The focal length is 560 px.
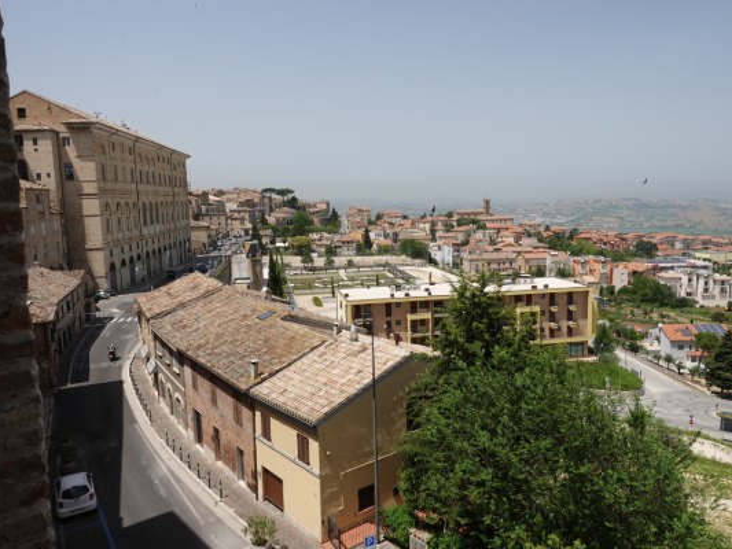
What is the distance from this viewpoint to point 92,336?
43.5m

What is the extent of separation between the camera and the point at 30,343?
382 centimetres

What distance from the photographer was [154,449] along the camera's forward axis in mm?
25378

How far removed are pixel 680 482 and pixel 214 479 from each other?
16876 mm

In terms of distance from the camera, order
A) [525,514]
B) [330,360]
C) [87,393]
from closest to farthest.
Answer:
[525,514] < [330,360] < [87,393]

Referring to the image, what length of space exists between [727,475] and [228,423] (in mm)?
29833

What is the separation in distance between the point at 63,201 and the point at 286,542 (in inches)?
2087

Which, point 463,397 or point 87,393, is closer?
point 463,397

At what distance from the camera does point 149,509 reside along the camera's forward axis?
20412 mm

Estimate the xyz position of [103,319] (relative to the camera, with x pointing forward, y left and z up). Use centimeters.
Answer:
(4969, 2324, -396)

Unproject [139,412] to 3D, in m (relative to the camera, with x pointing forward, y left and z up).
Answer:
(29.61, 11.96, -7.29)

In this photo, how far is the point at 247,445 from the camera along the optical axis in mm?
21963

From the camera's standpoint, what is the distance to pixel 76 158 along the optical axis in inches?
2315

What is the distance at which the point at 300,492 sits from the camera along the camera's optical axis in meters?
19.5

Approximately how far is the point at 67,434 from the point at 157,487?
285 inches

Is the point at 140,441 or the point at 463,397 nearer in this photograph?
the point at 463,397

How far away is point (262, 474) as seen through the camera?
21323 mm

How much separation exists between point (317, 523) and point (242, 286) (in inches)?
1239

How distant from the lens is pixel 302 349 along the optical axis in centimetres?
2289

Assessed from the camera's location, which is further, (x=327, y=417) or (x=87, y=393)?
(x=87, y=393)

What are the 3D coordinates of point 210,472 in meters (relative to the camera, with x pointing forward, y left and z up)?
(23.52, 6.51, -8.33)

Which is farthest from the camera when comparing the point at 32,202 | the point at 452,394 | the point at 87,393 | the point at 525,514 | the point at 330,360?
the point at 32,202

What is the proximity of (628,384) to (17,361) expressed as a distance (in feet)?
232
